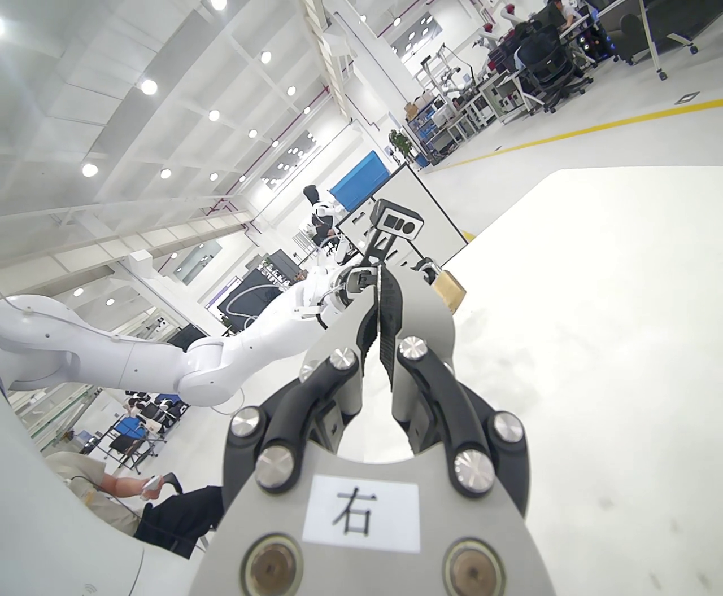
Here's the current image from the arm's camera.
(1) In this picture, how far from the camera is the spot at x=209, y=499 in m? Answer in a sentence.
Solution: The camera is separated from the spot at x=209, y=499 by 1.02m.
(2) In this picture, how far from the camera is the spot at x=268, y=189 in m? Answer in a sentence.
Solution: The camera is separated from the spot at x=268, y=189 by 6.32m.
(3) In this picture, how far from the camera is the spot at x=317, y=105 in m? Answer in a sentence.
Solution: The camera is separated from the spot at x=317, y=105 by 6.00m.
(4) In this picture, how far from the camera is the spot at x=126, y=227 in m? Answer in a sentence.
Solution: The camera is separated from the spot at x=126, y=227 by 4.78m.
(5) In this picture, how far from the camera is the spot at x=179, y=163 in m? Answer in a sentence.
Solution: The camera is separated from the spot at x=179, y=163 by 4.78m.
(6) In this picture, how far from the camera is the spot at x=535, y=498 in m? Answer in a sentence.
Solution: The camera is separated from the spot at x=535, y=498 by 0.20m.
